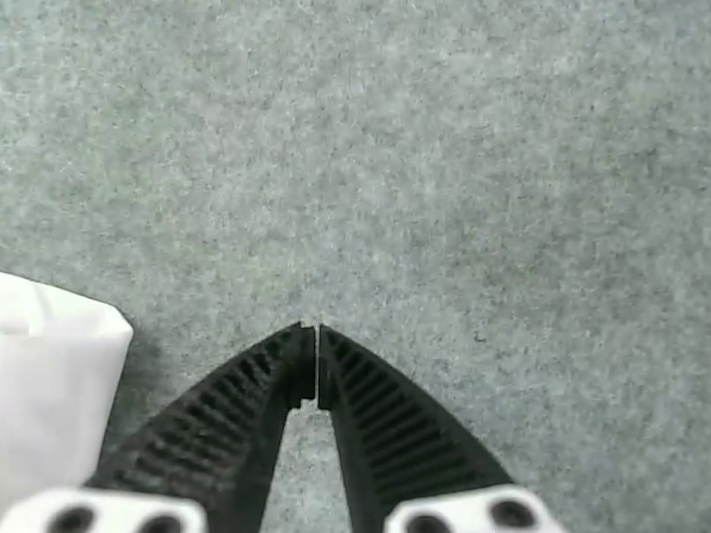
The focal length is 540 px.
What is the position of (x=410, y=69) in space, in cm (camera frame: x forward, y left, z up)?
(17.5, -1.8, 6.4)

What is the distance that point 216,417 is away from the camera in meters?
0.094

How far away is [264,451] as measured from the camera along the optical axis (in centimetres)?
9.9

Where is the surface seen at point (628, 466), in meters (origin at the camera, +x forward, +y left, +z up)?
(0.170, -0.084, -0.062)

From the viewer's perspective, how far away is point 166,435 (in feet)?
0.294

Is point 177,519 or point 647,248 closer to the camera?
point 177,519

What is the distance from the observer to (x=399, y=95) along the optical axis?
0.176 meters

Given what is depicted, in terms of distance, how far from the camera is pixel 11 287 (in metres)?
0.179

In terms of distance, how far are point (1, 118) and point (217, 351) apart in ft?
0.374

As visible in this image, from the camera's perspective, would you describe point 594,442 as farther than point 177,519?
Yes

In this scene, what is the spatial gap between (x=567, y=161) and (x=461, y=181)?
0.108 feet

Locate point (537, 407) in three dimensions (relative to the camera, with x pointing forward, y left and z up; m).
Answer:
(0.172, -0.057, -0.044)

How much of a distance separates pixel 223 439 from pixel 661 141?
0.154 meters

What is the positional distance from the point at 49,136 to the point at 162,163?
4.3 centimetres

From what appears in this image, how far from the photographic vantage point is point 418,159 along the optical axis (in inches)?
6.90

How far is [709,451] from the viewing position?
0.167 m

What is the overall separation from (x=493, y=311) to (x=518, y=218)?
0.031 metres

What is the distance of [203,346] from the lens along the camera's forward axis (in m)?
0.183

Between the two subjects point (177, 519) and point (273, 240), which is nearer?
point (177, 519)

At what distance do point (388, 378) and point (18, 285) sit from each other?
14.0 cm

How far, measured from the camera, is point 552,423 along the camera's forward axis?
17.2 cm
